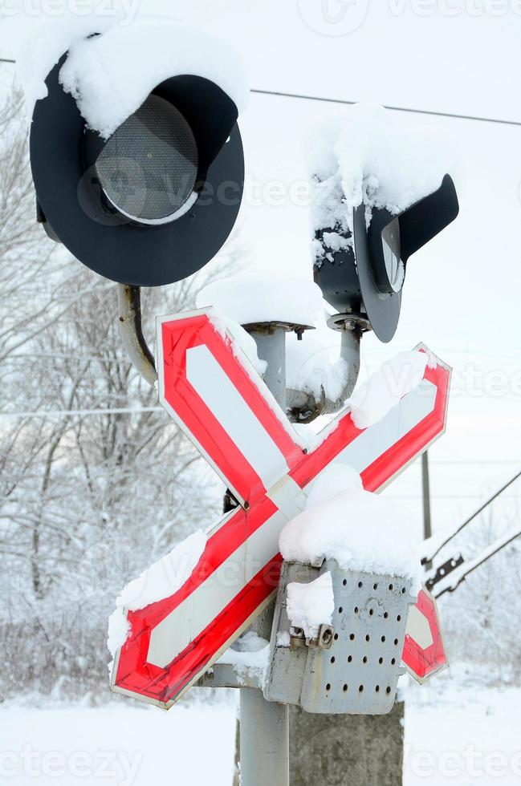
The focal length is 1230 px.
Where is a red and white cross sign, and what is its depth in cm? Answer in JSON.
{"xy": [259, 492], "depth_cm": 252.6}
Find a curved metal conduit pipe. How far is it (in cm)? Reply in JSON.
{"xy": [351, 355], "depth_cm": 324.2}
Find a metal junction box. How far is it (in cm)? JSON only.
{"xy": [341, 645], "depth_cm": 236.6}
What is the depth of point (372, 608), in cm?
243.5
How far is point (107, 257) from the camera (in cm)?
246.9
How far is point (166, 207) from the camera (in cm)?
252.6
